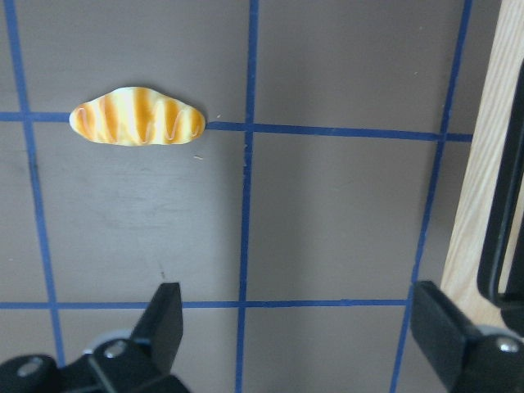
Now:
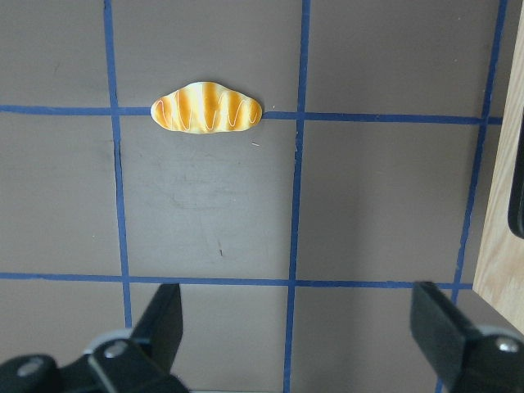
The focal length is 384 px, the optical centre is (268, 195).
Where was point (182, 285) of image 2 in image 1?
[123, 310]
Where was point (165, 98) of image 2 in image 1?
[88, 105]
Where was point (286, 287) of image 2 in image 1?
[236, 309]
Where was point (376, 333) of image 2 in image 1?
[328, 350]
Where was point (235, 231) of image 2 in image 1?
[177, 251]
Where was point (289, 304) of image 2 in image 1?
[237, 325]
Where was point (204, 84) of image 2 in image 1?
[134, 91]
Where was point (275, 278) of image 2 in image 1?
[224, 300]
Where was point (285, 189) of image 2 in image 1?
[232, 207]
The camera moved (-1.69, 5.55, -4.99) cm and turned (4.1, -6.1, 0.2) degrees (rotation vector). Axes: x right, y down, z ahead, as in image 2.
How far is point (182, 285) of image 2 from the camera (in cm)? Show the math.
In image 1: (123, 310)
Lens distortion: small
Without the rotation = (123, 310) rotated by (-4.1, 6.1, -0.2) degrees = (166, 337)
Disparity in y = 337 − 285 = 52 px
Pixels from centre = 337 − 195 = 142 px
Depth = (focal length × move down − pixels from centre × move ahead) ÷ disparity = (384 × 5.55 − 142 × (-4.99)) ÷ 52 = (2131.2 − (-708.58)) ÷ 52 = 2839.78 ÷ 52 = 54.6 cm
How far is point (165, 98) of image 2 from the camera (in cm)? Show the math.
In image 1: (88, 105)
Lens distortion: small
Without the rotation = (88, 105) rotated by (-4.1, 6.1, -0.2) degrees = (137, 137)
Disparity in y = 137 − 98 = 39 px
Pixels from centre = 137 − 195 = -58 px
Depth = (focal length × move down − pixels from centre × move ahead) ÷ disparity = (384 × 5.55 − (-58) × (-4.99)) ÷ 39 = (2131.2 − 289.42) ÷ 39 = 1841.78 ÷ 39 = 47.2 cm
